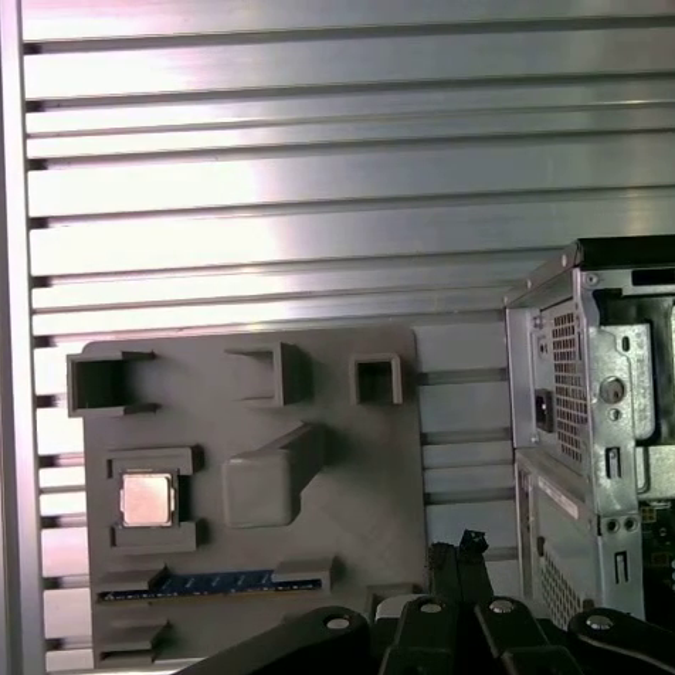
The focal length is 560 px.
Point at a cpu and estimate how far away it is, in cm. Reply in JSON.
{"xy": [146, 497], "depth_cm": 35.1}
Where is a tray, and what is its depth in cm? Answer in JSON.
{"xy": [353, 497], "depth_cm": 36.8}
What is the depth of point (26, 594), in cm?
36.8
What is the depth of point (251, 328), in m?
0.377
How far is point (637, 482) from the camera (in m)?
0.218
